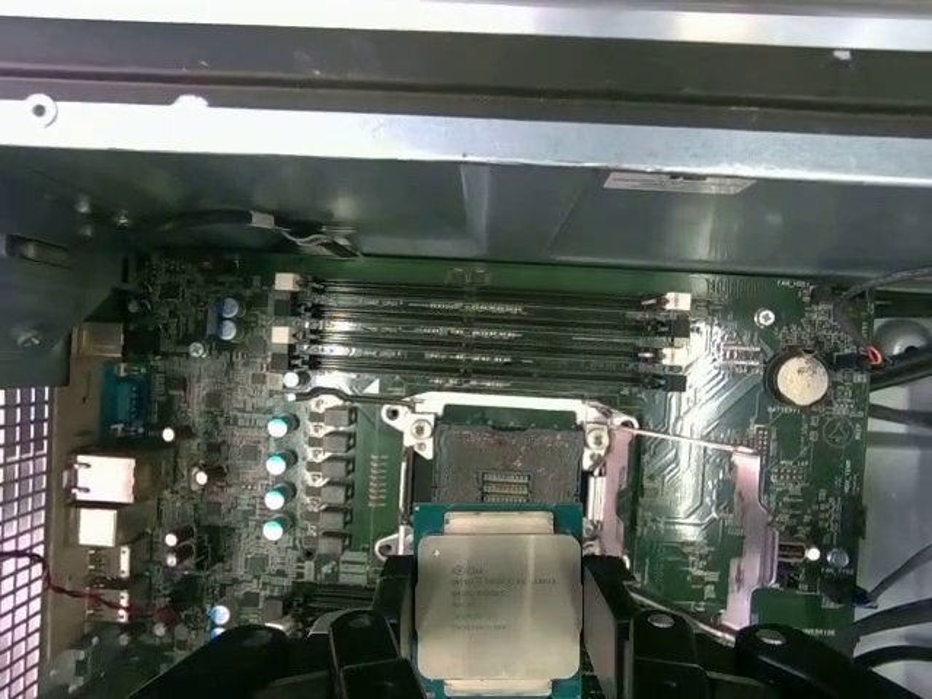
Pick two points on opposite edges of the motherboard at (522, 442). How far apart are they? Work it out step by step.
Actual span ≈ 28.4 cm
Edges: (159, 458), (864, 428)
Apparent span = sqrt((864 - 159)^2 + (458 - 428)^2) = 706 px
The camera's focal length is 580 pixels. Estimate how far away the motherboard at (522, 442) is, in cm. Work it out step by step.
Depth = focal length * actual span / apparent span = 580 * 28.4 / 706 = 23.3 cm
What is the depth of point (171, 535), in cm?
22.8
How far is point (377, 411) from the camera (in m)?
0.23
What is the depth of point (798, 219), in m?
0.14
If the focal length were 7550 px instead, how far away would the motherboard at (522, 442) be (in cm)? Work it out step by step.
Depth = focal length * actual span / apparent span = 7550 * 28.4 / 706 = 303.7 cm
